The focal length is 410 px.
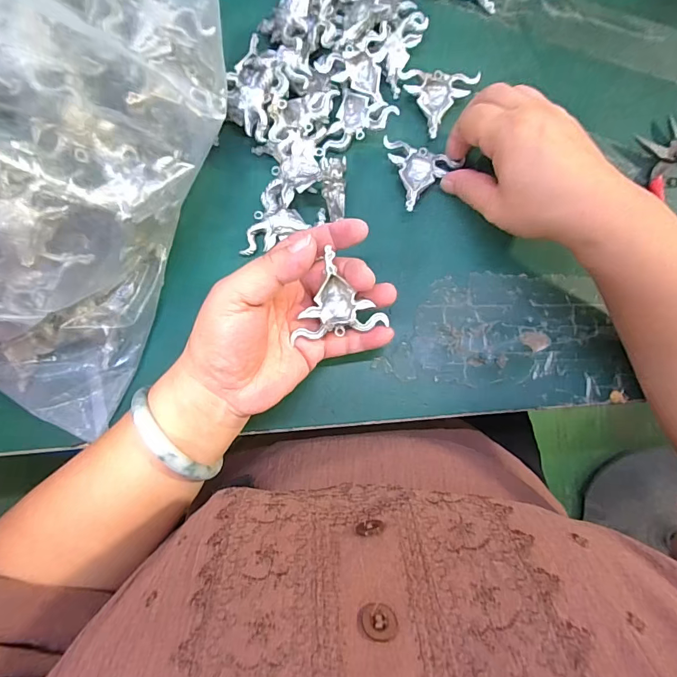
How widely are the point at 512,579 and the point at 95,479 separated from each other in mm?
211

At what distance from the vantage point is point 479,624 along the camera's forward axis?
14.8cm

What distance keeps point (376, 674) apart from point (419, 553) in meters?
0.05

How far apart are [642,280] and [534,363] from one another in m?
0.09

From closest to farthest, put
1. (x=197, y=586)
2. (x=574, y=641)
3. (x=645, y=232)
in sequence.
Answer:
(x=574, y=641) → (x=197, y=586) → (x=645, y=232)

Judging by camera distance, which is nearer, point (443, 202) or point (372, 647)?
point (372, 647)

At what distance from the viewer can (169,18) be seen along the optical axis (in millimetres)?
253

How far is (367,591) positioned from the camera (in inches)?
6.18

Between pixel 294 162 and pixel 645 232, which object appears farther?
pixel 294 162

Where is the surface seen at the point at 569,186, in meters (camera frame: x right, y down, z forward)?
(0.131, -0.086, 0.240)

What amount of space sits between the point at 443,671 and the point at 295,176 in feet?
0.91

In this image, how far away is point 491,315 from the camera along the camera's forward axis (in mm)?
304

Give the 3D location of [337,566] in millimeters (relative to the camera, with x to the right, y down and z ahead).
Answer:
(-1, 92, 164)

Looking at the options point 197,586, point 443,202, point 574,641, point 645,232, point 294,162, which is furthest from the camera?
point 443,202

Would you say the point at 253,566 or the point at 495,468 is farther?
the point at 495,468

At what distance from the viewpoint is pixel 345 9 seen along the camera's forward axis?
32.8 centimetres

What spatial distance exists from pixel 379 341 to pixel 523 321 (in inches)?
4.49

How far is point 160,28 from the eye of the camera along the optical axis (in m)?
0.25

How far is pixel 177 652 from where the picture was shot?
0.14 metres

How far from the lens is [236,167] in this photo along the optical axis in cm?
32.8

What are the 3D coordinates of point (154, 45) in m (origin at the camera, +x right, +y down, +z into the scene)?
(-0.110, -0.175, 0.253)

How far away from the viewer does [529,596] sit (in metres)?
0.15

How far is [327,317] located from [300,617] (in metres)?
0.17
